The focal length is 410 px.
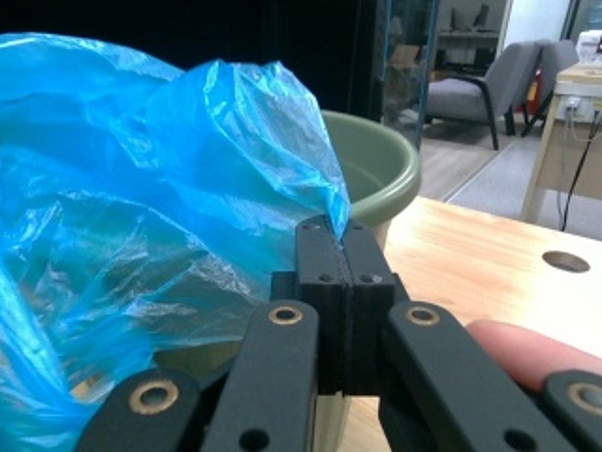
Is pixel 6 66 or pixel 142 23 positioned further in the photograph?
pixel 142 23

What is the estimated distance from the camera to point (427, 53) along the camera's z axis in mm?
1925

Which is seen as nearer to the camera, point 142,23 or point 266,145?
point 266,145

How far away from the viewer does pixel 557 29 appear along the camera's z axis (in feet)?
13.515

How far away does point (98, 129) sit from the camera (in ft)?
0.399

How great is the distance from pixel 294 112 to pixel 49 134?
7.4 cm

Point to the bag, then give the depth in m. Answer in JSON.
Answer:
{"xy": [132, 189], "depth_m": 0.118}

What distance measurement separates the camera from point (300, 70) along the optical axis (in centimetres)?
156.6

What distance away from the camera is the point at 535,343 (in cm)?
7.1

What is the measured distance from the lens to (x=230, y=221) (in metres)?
0.117

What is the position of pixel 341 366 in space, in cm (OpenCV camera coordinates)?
(0.8, 2.8, 8.2)

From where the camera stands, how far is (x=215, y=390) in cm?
6.4

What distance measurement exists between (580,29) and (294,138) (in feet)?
17.146

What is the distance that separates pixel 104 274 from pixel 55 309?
1.5 centimetres

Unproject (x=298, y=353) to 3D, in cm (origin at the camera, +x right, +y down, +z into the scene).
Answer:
(0.0, 1.9, 6.1)

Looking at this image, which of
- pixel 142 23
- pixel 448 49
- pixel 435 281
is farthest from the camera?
pixel 448 49

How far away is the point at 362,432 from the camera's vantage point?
0.289 m

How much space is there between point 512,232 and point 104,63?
0.558m
